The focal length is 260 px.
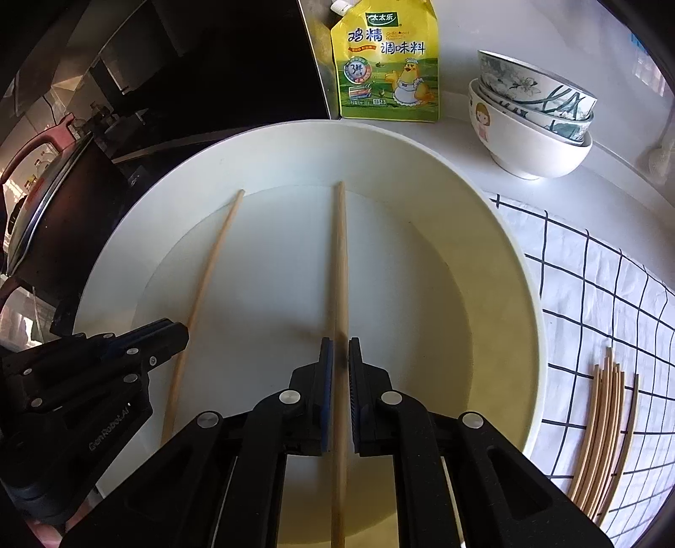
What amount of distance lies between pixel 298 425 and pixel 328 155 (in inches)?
6.44

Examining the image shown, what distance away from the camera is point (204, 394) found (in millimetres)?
139

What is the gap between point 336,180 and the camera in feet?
0.59

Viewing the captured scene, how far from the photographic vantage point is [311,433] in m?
0.07

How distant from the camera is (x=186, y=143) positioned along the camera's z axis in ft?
1.16

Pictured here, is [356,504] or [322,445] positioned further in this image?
[356,504]

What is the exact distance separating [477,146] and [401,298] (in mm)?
219

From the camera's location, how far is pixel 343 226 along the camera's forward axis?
0.17 meters

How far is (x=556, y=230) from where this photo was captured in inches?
6.03

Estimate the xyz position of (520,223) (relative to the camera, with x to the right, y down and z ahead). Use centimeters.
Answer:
(14.5, -5.1, 16.5)

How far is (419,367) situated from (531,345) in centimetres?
6.5

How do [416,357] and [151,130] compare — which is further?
[151,130]

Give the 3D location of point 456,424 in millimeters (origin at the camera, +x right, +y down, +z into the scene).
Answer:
(35, 41, 64)

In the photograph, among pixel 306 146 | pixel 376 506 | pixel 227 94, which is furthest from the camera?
pixel 227 94

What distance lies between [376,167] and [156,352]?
0.559 feet

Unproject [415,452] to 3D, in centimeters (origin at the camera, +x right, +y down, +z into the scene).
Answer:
(1.9, 4.1, 5.2)

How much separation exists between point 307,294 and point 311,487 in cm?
11.4

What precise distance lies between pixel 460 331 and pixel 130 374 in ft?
0.56

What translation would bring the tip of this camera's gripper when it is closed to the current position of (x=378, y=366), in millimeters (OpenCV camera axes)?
(20, 6, 3)

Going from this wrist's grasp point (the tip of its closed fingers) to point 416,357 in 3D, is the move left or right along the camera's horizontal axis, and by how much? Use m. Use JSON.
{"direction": "right", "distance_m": 0.040}

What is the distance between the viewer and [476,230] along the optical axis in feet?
0.36

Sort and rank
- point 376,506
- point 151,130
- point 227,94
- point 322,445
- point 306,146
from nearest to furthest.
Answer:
point 322,445 → point 376,506 → point 306,146 → point 227,94 → point 151,130

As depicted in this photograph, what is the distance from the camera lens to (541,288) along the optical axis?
0.15m

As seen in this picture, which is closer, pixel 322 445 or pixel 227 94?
pixel 322 445

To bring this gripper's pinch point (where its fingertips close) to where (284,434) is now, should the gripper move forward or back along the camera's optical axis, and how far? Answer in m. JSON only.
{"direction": "back", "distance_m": 0.067}

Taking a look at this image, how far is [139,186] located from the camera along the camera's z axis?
0.749 feet

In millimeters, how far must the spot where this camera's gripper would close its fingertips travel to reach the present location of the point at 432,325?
53
